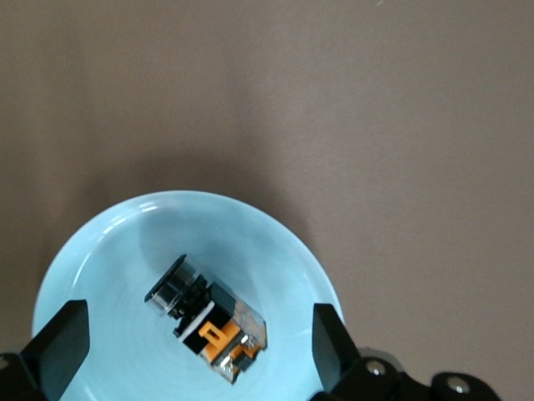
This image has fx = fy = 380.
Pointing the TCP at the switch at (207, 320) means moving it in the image down.
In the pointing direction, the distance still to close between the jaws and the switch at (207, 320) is 0.035 m.
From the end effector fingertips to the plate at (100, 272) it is 0.100 m.
